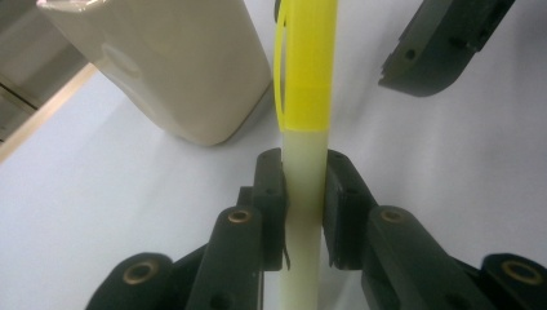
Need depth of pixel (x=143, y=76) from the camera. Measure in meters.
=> 0.142
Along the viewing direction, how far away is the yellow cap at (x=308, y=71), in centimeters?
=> 7.7
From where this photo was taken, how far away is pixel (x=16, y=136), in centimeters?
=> 36.3
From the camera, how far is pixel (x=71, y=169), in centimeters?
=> 24.1
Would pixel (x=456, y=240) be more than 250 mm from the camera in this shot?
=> No.
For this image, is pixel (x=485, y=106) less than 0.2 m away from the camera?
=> Yes.
